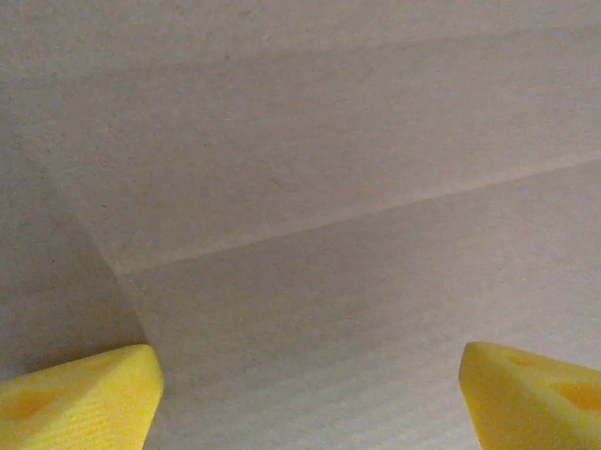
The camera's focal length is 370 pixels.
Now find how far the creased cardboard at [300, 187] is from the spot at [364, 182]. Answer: Roughly 1.9 cm
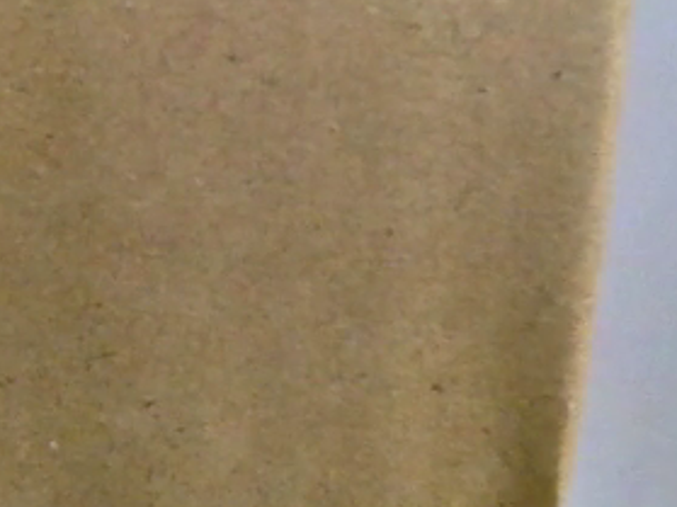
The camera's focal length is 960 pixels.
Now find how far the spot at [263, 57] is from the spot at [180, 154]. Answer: Roughly 0.8 cm
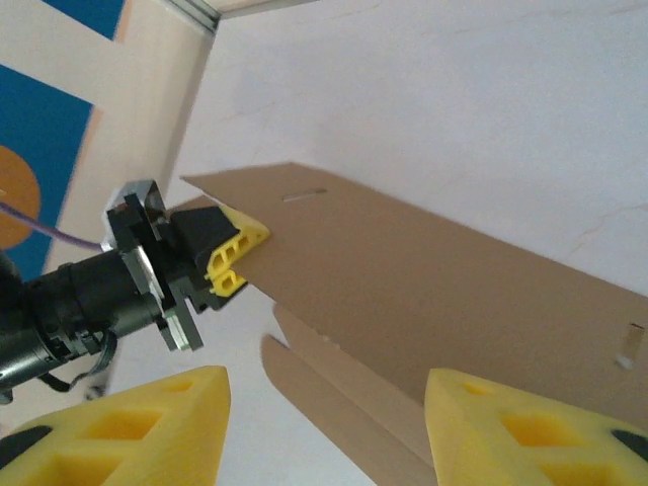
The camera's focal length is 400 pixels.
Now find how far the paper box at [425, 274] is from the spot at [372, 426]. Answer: Roughly 20.7 cm
